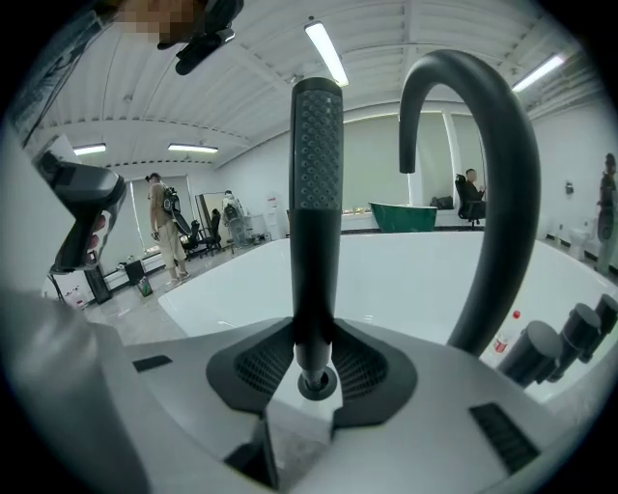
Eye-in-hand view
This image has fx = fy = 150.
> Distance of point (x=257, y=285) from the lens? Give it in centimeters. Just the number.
70.0
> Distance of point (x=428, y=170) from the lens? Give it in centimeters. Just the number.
239.3
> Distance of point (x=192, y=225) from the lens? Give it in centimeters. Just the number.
370.2
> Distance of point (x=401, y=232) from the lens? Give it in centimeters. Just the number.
243.5
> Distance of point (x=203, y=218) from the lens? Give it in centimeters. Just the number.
400.1
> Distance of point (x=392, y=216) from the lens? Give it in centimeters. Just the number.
238.0
